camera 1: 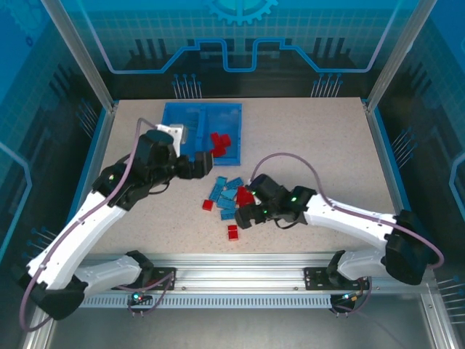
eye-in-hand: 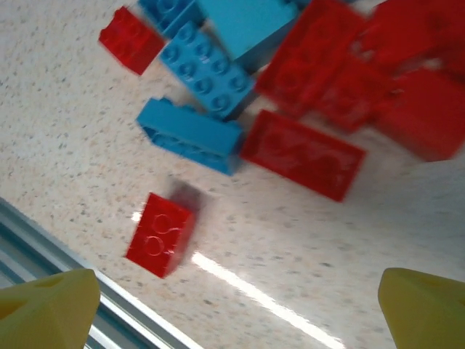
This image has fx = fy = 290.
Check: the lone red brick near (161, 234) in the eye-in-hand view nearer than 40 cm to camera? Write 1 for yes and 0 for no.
1
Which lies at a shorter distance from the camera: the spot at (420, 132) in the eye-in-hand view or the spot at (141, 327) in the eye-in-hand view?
spot at (420, 132) in the eye-in-hand view
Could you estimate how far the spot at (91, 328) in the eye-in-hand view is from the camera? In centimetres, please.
22.4
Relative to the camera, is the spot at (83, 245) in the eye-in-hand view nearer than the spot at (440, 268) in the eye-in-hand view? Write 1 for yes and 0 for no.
0
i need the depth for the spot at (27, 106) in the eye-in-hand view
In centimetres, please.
23.9
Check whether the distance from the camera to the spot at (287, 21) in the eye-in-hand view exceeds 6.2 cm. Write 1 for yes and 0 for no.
1
